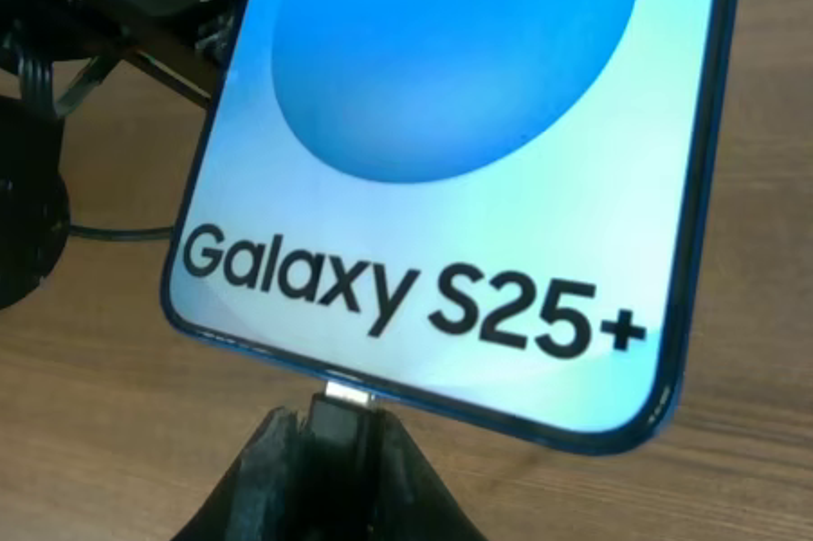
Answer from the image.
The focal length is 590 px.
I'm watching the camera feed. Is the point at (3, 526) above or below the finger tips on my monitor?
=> below
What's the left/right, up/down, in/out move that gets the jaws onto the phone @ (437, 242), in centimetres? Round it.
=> right by 1 centimeter, then up by 4 centimeters, then back by 0 centimeters
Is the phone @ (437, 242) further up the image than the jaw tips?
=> yes
